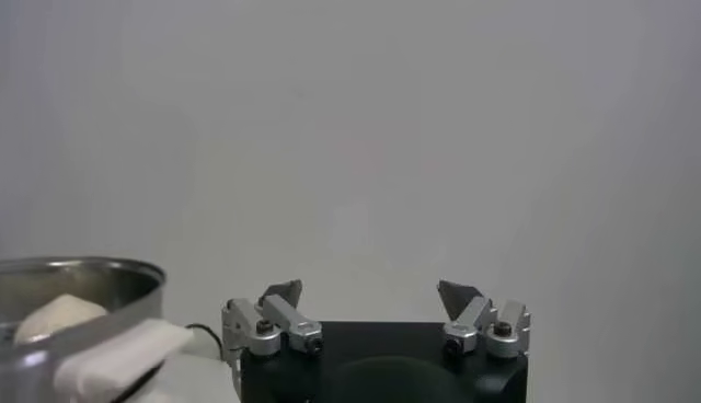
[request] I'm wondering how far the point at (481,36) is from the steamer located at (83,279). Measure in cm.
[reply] approximately 59.3 cm
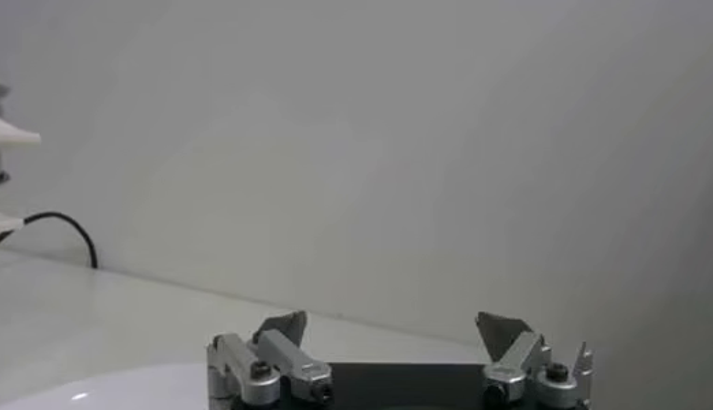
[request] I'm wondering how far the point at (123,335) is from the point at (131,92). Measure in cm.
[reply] approximately 33.0 cm
